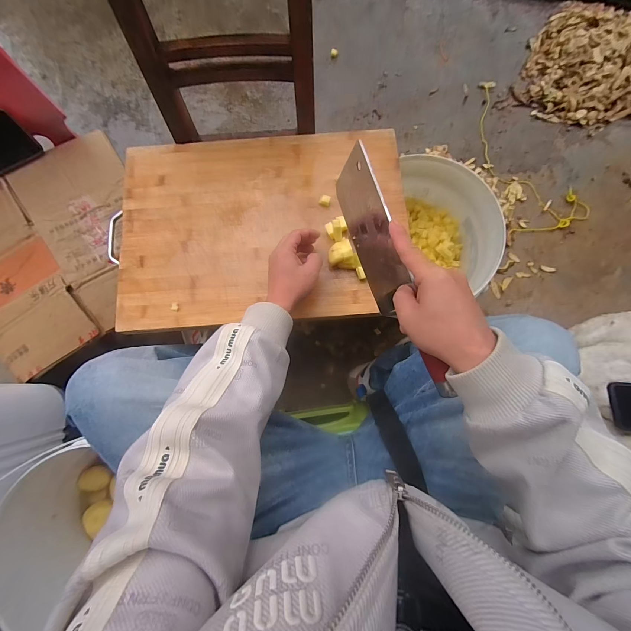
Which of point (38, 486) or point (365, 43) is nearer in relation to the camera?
point (38, 486)

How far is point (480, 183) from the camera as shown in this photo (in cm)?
55.8

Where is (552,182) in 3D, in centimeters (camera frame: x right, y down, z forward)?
(71.7, -40.3, 88.4)

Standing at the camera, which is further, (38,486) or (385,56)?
(385,56)

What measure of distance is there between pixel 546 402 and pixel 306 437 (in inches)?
11.21

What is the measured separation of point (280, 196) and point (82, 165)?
398 millimetres

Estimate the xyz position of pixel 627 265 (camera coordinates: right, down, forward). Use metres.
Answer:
(0.922, -0.148, 0.863)

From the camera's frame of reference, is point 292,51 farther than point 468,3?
No

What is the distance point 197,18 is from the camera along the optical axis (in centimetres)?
100.8

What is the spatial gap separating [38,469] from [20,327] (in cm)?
27.9

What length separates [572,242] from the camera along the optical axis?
863 millimetres

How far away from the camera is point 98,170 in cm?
57.2

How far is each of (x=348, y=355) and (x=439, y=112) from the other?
82.0cm

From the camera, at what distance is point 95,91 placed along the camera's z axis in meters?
0.954

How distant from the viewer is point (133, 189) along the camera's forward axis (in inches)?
20.31

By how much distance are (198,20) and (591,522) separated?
154.1 centimetres

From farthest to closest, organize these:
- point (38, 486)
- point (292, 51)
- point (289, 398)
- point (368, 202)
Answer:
point (289, 398)
point (38, 486)
point (292, 51)
point (368, 202)

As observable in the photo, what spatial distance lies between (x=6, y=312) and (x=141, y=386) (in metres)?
0.460

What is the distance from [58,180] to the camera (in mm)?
552

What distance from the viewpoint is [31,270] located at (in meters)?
0.570

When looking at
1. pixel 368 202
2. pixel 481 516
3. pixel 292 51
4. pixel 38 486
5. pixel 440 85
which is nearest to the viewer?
pixel 368 202

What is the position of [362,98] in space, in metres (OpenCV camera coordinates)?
(0.149, -0.694, 0.933)

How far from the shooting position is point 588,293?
84.9 cm
